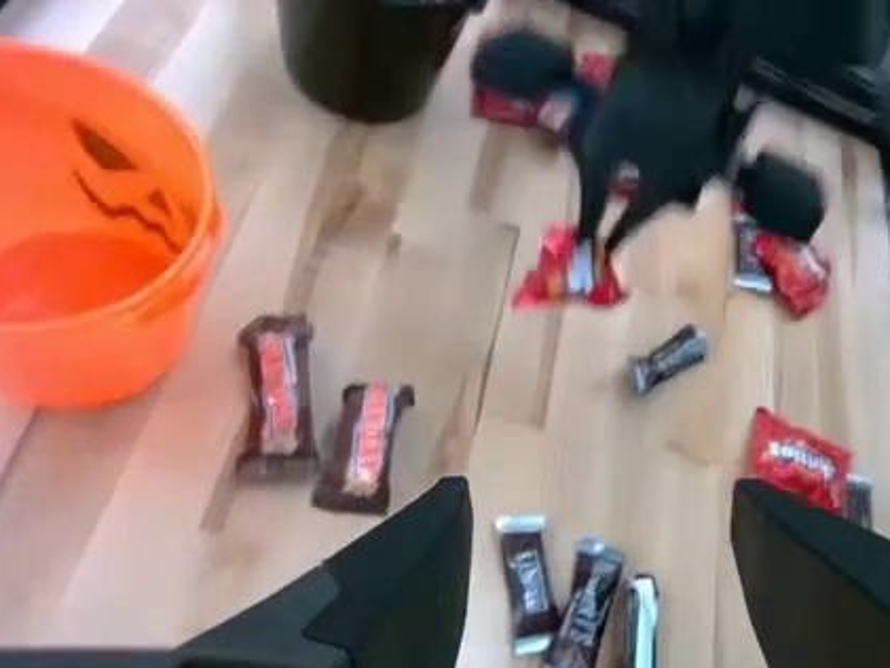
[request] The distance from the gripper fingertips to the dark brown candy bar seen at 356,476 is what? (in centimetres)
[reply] 28.7
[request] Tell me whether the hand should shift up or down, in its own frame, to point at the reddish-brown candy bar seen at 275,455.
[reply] down
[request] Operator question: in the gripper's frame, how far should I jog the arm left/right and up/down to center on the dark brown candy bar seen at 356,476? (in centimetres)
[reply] left 11.3 and down 11.7
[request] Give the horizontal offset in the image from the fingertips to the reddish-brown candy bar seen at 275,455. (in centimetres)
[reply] left 15.3
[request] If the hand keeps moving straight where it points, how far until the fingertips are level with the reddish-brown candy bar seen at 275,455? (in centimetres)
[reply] 23.3
